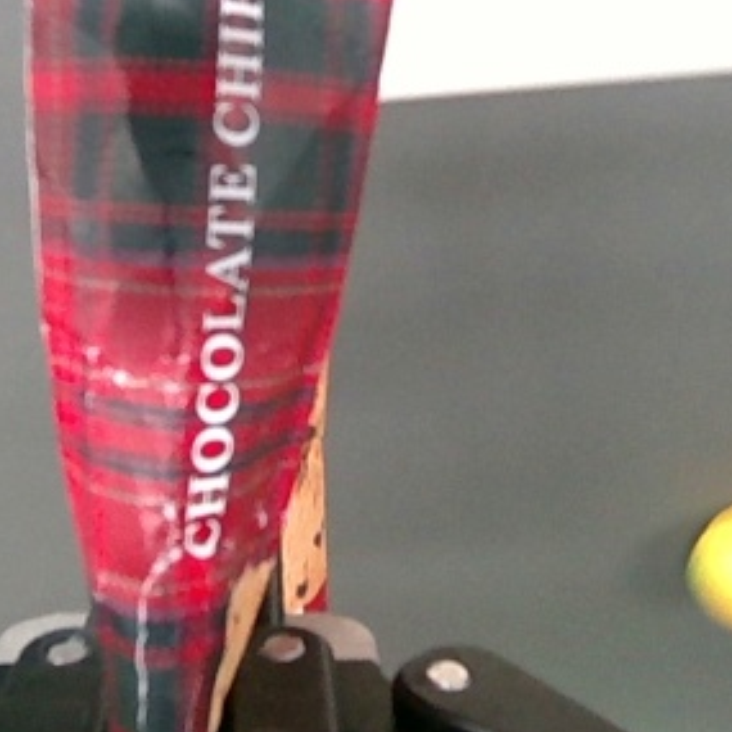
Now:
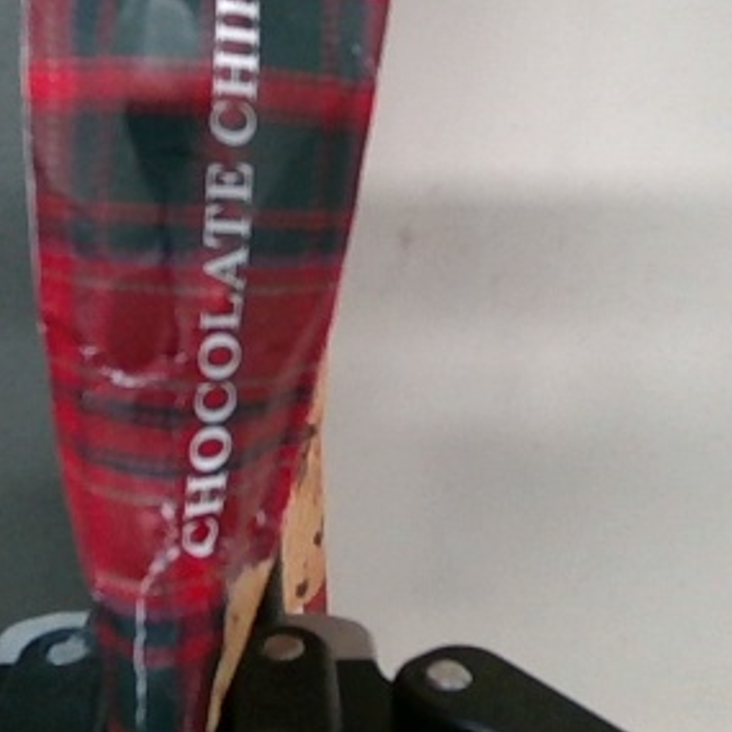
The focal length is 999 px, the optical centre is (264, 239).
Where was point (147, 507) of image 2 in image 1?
moved
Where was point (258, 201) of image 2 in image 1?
moved
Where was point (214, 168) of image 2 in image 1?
moved
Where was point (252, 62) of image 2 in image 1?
moved
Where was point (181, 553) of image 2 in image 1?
moved
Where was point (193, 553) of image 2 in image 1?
moved
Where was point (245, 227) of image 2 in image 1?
moved
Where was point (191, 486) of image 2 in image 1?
moved
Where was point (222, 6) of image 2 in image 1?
moved
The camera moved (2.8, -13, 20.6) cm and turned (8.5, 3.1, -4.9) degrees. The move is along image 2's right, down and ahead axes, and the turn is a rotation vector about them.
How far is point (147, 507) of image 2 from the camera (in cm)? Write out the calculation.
Same point in image 1: it moved, so can't triangulate
Depth ≈ 9.1 cm
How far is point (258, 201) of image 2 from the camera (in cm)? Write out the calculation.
Same point in image 1: it moved, so can't triangulate
Depth ≈ 8.5 cm
